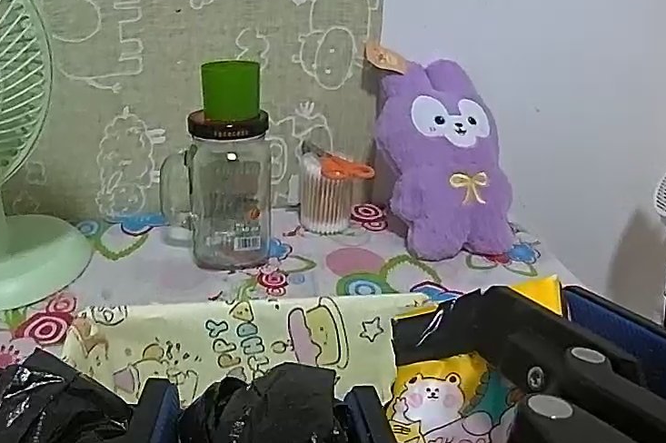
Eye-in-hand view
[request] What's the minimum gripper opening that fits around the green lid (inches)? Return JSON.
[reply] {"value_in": 1.9}
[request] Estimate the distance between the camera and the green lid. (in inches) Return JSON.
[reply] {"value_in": 18.0}
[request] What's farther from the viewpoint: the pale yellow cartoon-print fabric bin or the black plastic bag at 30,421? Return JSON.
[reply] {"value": "pale yellow cartoon-print fabric bin"}
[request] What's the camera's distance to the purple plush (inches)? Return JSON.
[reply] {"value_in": 21.1}
